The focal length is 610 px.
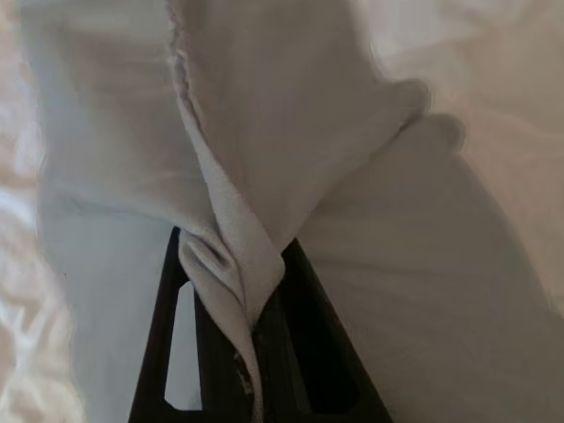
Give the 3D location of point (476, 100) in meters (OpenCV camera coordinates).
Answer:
(0.166, -0.096, 0.568)

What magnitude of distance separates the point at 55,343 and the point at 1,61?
44.0cm

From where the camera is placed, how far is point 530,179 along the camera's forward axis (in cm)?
51.8

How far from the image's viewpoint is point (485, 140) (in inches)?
21.52

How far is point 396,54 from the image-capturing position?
0.619m

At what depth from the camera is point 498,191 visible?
20.42 inches

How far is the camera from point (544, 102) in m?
0.551

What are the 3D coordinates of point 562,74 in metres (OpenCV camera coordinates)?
(0.233, -0.115, 0.561)

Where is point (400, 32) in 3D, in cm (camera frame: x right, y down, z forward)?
(11.2, -17.5, 63.1)

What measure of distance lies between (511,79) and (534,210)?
0.436 ft

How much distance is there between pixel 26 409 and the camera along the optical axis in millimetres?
525

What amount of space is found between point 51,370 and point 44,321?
5.3 cm

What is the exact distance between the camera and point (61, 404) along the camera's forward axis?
0.519m

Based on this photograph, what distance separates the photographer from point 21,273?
1.981 feet

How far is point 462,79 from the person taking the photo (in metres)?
0.584
